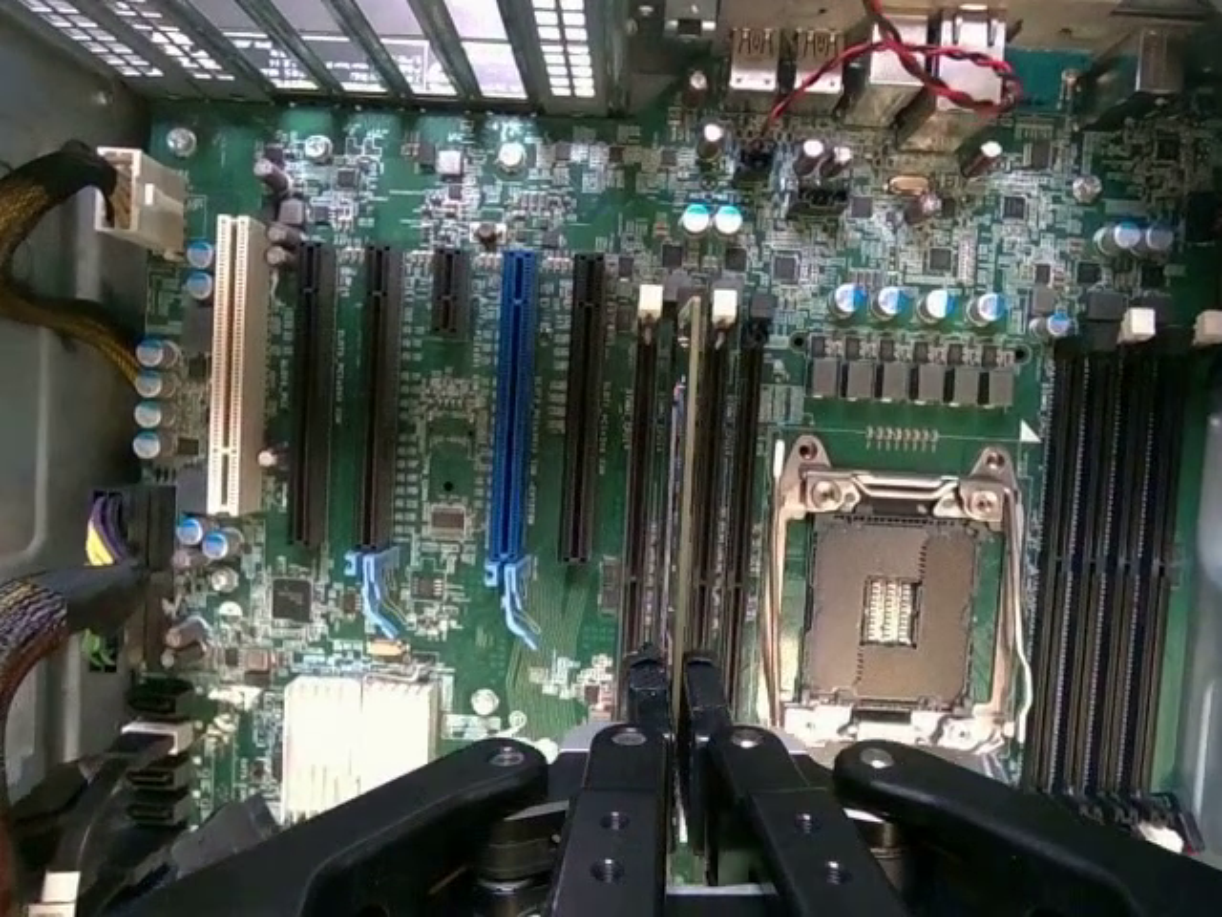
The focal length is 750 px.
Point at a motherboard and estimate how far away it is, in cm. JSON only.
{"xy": [524, 400], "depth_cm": 21.9}
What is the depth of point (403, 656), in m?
0.23
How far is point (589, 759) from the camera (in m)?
0.10
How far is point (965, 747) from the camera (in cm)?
22.4
